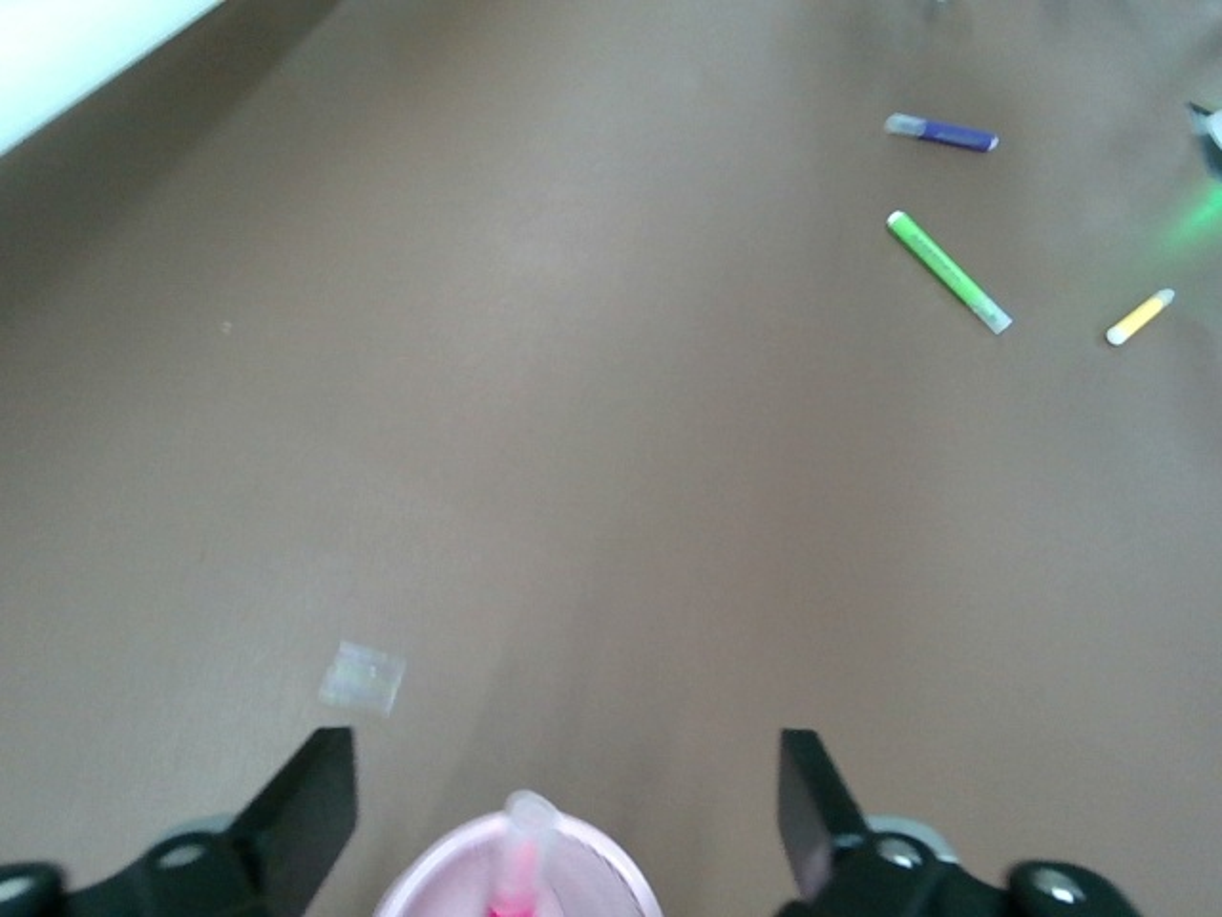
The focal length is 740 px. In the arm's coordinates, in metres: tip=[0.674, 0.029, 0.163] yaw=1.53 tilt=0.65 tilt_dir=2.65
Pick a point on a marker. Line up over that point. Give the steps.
Marker: at (522, 851)
Going straight down, the gripper lands at: (471, 798)
Offset right in the image ≈ 0.014 m
Offset up in the image ≈ -0.019 m
Image right, in the arm's axes = (cos(yaw), sin(yaw)) = (cos(1.53), sin(1.53)) = (0.041, 0.999)
Image up, in the arm's axes = (-sin(yaw), cos(yaw)) = (-0.999, 0.041)
Move = offset right * image right + offset up * image up = 0.014 * (0.041, 0.999) + (-0.019) * (-0.999, 0.041) = (0.020, 0.013) m
Target = tip + move = (0.674, 0.029) + (0.020, 0.013) = (0.694, 0.042) m
Length of the move = sqrt(0.020^2 + 0.013^2) = 0.024 m
Lined up before the move (within 0.02 m)? 0.024 >= 0.02, so no
